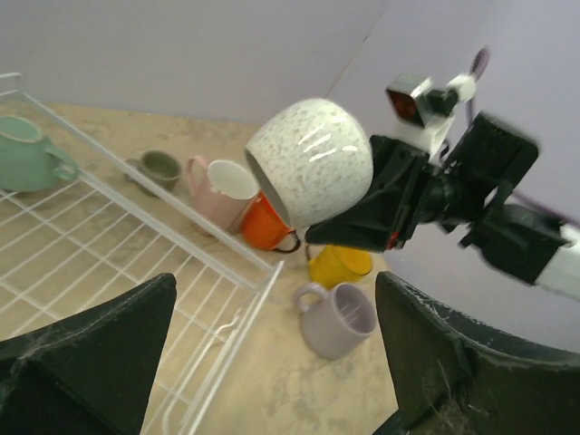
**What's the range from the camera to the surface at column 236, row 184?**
586 mm.

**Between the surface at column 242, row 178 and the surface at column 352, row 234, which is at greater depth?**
The surface at column 242, row 178.

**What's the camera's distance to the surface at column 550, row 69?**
615 mm.

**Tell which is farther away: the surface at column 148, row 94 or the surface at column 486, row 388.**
The surface at column 148, row 94.

